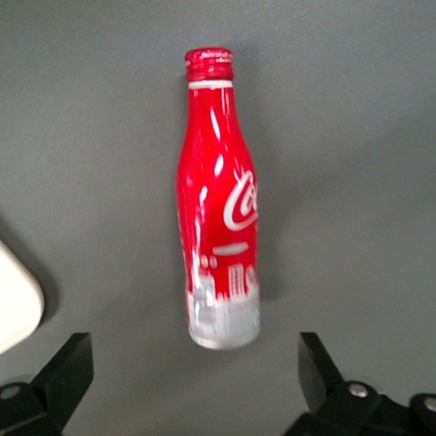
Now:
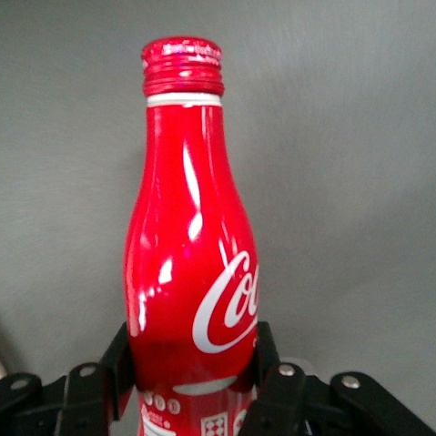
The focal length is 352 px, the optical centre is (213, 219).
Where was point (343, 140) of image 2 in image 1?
[297, 44]
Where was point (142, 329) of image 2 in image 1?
moved
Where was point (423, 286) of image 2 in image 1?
[383, 174]
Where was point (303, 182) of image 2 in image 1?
[263, 90]
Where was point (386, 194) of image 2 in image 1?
[342, 92]
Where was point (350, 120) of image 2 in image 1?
[302, 23]
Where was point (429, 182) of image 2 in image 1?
[381, 75]
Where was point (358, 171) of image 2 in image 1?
[313, 73]
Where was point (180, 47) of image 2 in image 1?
moved
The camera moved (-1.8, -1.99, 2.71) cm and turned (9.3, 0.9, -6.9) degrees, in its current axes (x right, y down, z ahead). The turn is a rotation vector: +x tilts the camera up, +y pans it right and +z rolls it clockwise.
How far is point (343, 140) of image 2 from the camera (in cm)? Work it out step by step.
Same point in image 1: (297, 44)
Lens distortion: small
Without the rotation = (297, 44) rotated by (-9.3, -0.9, 6.9) degrees = (302, 121)
Disparity in x = 302 - 343 = -41 px
Pixels from centre = 302 - 213 = 89 px
Depth = (focal length * move right - pixels from centre * move ahead) / disparity = (352 * (-1.8) - 89 * 2.71) / (-41) = (-633.6 - 241.19) / (-41) = -874.79 / (-41) = 21.3 cm
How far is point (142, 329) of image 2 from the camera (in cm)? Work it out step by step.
Same point in image 1: it moved, so can't triangulate
Estimated depth ~ 11.7 cm
